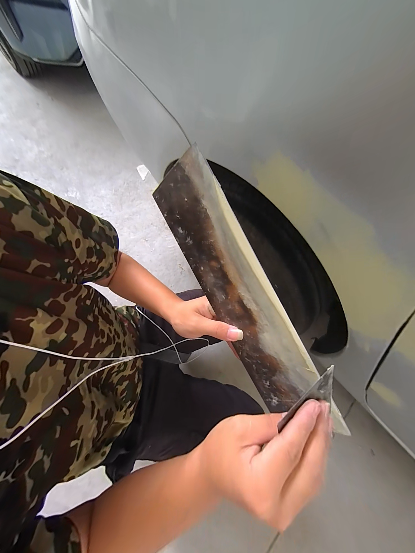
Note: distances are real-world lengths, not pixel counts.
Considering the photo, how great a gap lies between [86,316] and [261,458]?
0.276 m

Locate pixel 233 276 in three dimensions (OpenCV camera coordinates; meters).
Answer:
(0.031, 0.000, 0.216)

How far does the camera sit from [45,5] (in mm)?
1182

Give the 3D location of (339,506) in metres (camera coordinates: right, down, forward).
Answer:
(0.470, 0.820, 0.630)

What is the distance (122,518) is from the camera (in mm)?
217

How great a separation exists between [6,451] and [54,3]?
2285mm

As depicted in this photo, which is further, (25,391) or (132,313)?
(132,313)

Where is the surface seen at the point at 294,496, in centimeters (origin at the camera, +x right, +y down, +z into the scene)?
(7.1, 18.0, 14.5)

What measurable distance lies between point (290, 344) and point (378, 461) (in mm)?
986

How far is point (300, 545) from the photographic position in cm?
61.0

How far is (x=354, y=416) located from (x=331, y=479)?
0.248 m

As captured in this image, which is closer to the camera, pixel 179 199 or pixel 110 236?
pixel 179 199

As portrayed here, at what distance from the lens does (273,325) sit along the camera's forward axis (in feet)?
0.679

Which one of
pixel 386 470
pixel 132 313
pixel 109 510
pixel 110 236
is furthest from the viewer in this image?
pixel 386 470

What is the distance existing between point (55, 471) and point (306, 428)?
269mm

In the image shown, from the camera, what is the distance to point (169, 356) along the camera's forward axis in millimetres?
501

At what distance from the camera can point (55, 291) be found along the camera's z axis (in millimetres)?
216

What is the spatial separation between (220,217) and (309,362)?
18.9 centimetres

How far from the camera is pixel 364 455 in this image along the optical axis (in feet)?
2.281

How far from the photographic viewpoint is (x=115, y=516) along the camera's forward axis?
8.68 inches

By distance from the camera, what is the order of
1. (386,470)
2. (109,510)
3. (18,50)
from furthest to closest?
(18,50), (386,470), (109,510)

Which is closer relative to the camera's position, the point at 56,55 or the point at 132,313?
the point at 132,313

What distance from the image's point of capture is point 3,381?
0.158 meters
